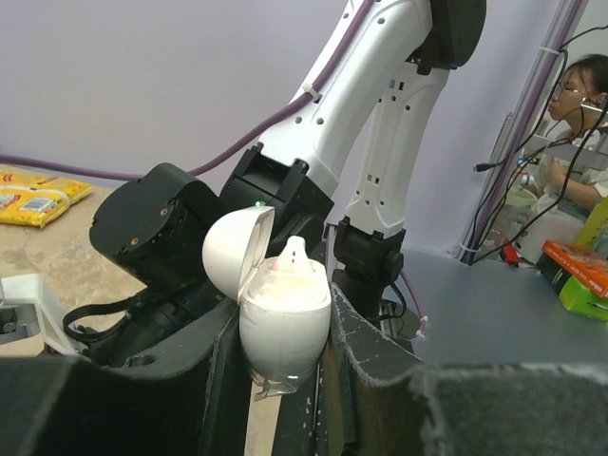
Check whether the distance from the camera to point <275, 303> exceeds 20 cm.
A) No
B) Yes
A)
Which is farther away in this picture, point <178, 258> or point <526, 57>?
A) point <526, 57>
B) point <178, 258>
A)
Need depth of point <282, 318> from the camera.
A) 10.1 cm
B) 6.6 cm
A)
